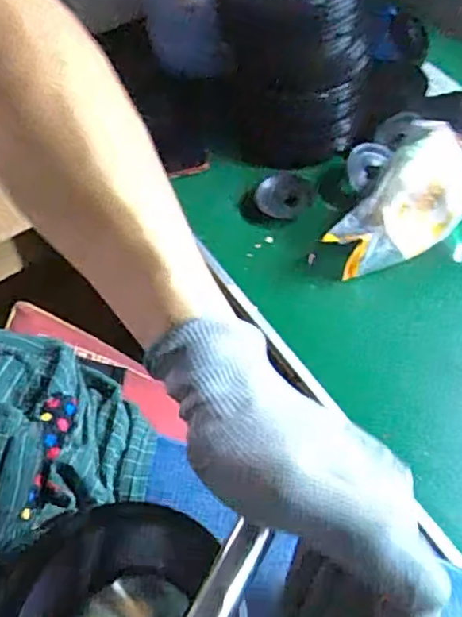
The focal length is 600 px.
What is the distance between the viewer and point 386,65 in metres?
0.735

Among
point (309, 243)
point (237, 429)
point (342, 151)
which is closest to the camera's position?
point (237, 429)

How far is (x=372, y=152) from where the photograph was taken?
0.643 metres

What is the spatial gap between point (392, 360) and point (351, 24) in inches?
11.92

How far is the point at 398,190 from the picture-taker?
22.56 inches

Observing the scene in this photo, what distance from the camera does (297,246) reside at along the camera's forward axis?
1.994 ft

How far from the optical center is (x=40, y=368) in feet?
1.457

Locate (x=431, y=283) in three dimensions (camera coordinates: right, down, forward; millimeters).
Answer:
(192, -24, 570)

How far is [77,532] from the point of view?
11.19 inches

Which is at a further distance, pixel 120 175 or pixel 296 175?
pixel 296 175

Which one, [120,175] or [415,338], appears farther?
[415,338]

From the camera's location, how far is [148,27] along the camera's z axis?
0.765 m

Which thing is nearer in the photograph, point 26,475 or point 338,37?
point 26,475

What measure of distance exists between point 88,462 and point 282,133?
16.64 inches

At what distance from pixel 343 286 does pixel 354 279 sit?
0.49 inches

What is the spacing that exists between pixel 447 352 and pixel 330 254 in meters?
0.149

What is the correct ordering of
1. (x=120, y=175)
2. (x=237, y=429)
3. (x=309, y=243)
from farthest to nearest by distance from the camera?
(x=309, y=243) > (x=120, y=175) > (x=237, y=429)

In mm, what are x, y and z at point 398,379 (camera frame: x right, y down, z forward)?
(152, 64, 536)

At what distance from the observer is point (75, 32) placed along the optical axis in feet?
0.941

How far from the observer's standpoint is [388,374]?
540mm

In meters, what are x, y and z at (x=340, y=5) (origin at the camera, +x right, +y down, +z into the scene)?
(0.092, -0.253, 0.523)

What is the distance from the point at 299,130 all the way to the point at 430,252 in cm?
19.6

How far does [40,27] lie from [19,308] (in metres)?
0.399
